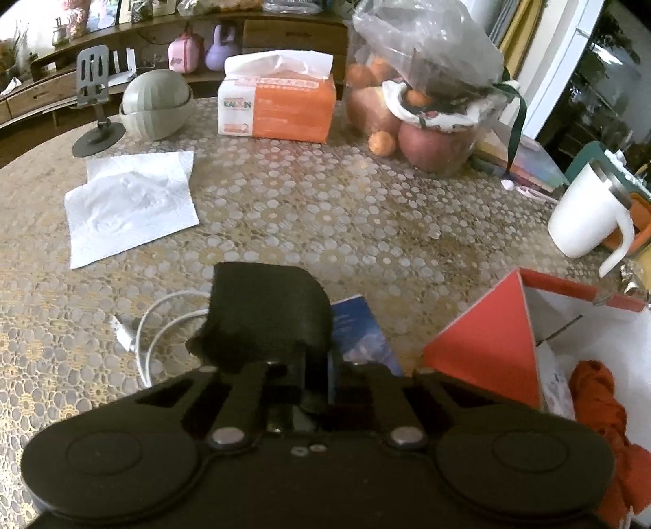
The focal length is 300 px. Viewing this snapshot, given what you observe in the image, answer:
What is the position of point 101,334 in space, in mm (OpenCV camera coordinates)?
(-156, 41, 173)

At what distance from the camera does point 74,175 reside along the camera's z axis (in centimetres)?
25.0

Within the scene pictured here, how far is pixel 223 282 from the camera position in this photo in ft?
0.599

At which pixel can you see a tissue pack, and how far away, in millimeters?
(281, 108), 286 millimeters

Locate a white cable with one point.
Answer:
[125,335]

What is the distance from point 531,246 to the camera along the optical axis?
0.311 m

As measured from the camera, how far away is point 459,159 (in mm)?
327

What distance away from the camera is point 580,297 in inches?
5.32

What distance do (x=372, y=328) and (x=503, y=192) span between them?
0.330 m

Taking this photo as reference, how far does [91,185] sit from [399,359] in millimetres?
305

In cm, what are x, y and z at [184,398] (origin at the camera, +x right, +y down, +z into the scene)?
(-3.6, 3.3, 7.1)

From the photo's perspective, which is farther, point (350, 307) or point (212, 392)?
point (350, 307)

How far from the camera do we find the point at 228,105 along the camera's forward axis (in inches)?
10.92

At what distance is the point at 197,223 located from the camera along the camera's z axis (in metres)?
0.238

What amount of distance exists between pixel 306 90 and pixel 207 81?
125.0 cm

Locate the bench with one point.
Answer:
(326, 195)

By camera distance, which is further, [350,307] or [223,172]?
[223,172]

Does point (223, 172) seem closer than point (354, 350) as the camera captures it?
No

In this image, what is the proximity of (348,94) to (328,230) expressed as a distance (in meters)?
0.202

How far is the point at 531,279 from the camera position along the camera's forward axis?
0.125 meters

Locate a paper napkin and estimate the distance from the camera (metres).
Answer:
(130, 207), 0.230 metres
